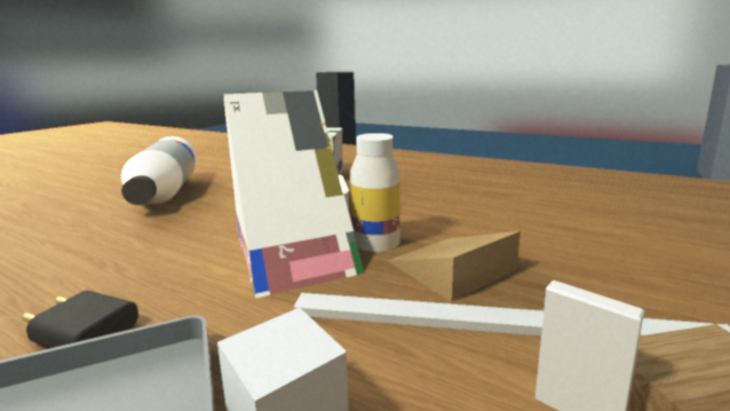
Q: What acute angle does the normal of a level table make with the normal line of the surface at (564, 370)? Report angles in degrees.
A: Roughly 90 degrees
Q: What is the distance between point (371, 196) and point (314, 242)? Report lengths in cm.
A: Roughly 5.9 cm
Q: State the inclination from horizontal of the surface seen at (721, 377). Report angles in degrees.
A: Roughly 0 degrees
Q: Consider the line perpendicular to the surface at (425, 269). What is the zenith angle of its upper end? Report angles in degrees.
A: Roughly 90 degrees
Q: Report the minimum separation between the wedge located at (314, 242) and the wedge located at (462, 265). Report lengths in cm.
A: Roughly 2.4 cm
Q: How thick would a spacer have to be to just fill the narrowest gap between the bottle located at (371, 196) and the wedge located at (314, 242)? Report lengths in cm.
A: Roughly 1.0 cm
